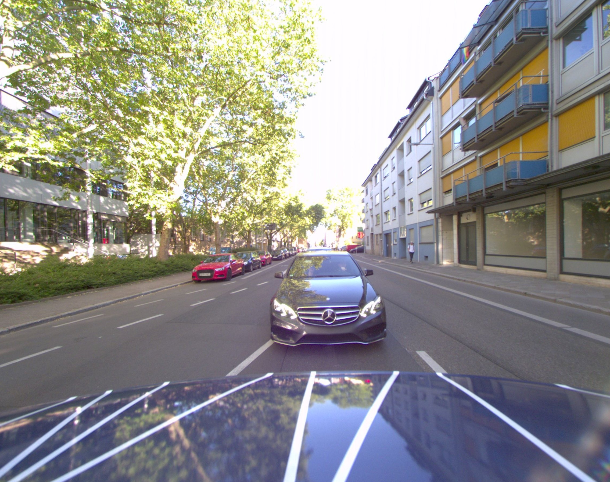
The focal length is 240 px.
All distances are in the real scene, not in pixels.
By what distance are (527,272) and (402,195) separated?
16.1m

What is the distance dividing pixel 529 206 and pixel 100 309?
52.8ft

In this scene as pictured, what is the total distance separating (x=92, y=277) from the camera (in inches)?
399

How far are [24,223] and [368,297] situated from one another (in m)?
27.9

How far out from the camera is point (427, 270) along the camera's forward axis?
49.6ft

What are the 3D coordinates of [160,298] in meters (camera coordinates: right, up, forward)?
(-5.41, -2.18, 9.36)

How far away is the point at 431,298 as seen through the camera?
752 centimetres

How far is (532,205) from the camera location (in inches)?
379

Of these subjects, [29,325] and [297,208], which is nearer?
[29,325]

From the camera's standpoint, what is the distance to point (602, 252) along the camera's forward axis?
12087 mm

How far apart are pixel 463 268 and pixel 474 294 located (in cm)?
733

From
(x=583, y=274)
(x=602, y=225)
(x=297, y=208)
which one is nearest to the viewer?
(x=583, y=274)

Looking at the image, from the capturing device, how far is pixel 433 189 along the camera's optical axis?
17.8m

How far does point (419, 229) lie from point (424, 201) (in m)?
2.44

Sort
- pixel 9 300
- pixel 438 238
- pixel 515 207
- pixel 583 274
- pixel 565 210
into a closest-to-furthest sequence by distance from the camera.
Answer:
pixel 9 300 < pixel 583 274 < pixel 565 210 < pixel 515 207 < pixel 438 238

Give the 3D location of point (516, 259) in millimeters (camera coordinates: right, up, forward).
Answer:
(9358, -819, 10407)

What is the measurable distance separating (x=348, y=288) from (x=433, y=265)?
50.7ft

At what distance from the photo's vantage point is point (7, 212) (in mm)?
18168

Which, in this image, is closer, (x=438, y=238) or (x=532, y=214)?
(x=532, y=214)

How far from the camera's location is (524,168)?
8795 mm

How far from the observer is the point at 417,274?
14.3m

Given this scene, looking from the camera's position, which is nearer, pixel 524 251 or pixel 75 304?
pixel 75 304

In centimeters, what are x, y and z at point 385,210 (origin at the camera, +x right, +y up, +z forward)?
(1043, 389, 3103)
